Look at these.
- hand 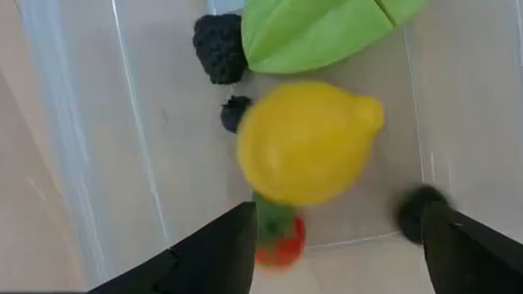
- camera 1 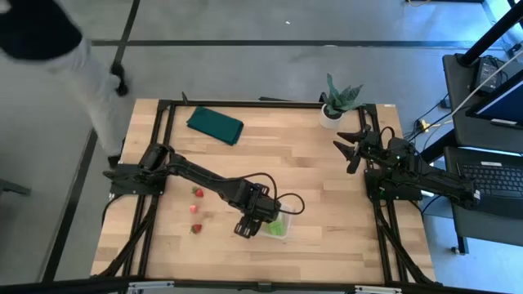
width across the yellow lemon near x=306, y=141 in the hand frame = 46 millimetres
